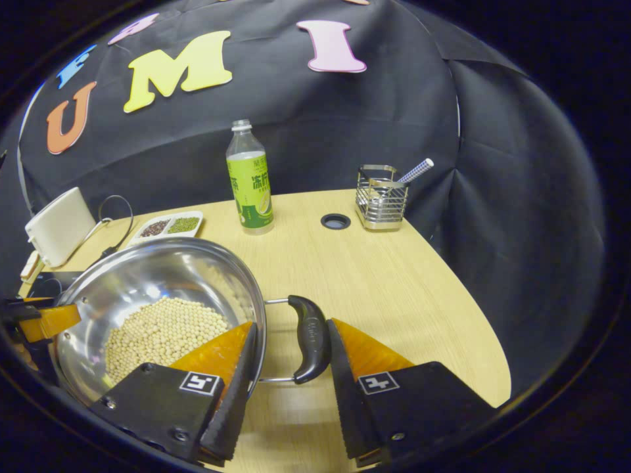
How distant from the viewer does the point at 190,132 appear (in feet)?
1.456

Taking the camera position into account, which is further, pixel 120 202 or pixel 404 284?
pixel 120 202

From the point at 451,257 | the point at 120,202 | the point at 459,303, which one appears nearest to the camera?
the point at 459,303

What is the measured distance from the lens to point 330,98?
0.474 meters

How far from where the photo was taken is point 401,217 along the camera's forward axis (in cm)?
34.8

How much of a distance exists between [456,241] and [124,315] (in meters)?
0.953

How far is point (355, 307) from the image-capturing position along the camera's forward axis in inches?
9.04

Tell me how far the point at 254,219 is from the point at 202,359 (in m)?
0.292

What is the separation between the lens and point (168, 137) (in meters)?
0.430

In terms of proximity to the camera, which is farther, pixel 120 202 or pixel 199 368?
pixel 120 202

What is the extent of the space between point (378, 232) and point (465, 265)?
569 mm

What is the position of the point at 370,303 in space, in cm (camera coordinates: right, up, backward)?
(6.7, -8.8, -23.3)

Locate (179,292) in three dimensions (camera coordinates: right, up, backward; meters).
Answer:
(-0.158, -0.075, -0.203)

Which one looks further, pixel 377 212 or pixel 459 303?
pixel 377 212

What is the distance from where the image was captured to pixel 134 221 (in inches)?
15.75

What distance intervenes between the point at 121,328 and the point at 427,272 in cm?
40.6

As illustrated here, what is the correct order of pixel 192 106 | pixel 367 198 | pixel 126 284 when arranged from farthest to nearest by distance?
pixel 192 106 → pixel 367 198 → pixel 126 284

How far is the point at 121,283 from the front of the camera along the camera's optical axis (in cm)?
17.0

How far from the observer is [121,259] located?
0.574 feet

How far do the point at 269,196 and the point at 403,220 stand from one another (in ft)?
0.852

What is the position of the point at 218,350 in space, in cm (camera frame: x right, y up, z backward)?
(-4.9, -6.8, -8.7)

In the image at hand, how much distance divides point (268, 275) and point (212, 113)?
20.24 inches

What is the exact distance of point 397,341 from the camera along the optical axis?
0.607 feet
